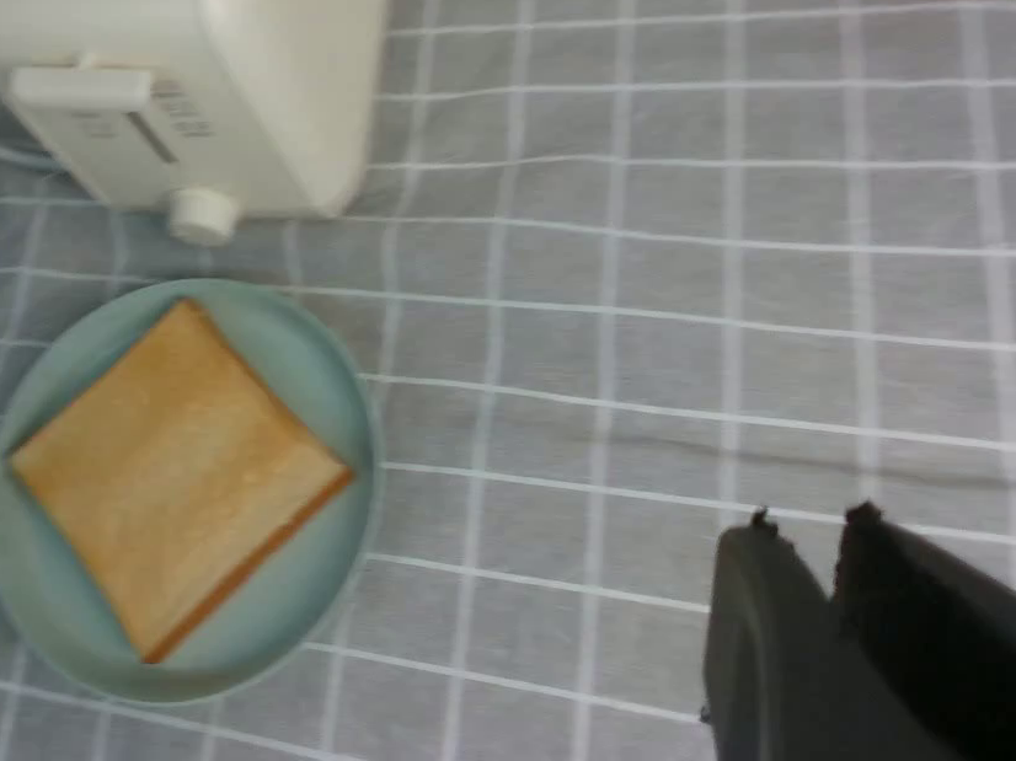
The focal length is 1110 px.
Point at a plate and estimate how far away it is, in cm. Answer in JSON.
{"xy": [273, 611], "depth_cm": 46.5}
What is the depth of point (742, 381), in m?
0.453
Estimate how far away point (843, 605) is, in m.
0.102
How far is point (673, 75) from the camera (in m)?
0.523
